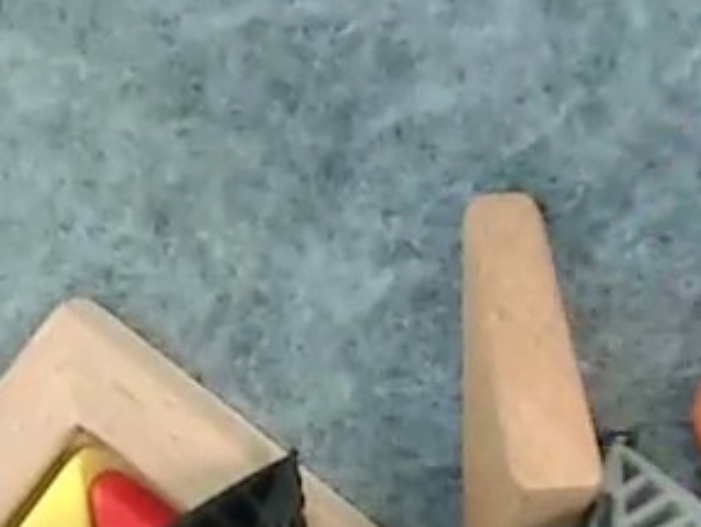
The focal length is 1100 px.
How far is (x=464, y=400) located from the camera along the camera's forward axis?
121 millimetres

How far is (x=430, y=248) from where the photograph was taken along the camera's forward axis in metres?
0.12

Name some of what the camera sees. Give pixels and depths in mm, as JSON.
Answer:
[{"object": "square wooden tray", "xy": [69, 354], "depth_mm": 120}]

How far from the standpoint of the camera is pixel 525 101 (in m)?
0.12

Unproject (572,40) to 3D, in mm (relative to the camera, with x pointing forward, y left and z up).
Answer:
(117, -23, 23)

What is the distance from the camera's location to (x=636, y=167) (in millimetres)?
118

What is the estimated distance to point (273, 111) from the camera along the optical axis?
12.2 cm

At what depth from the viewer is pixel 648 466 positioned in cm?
11.4

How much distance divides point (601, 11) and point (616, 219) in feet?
0.07

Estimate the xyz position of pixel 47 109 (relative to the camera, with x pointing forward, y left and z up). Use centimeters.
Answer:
(12.5, 3.4, 1.7)

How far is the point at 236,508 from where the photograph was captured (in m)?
0.11

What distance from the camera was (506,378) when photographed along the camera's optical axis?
0.355ft

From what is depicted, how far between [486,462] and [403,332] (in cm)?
1.8

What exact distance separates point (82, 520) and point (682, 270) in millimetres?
72
